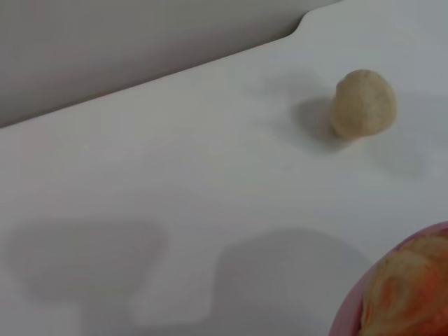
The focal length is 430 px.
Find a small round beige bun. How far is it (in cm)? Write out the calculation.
Pixel: (362, 111)
Endpoints: (363, 70), (363, 136)
Span in the image = 136 − 70 = 66 px
True span ≈ 5.9 cm
Distance from the camera = focal length × true span ÷ span in the image = 430 × 5.9 ÷ 66 = 38.4 cm
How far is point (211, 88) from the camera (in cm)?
40.6
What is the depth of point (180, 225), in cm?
32.5
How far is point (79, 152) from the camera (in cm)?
34.1
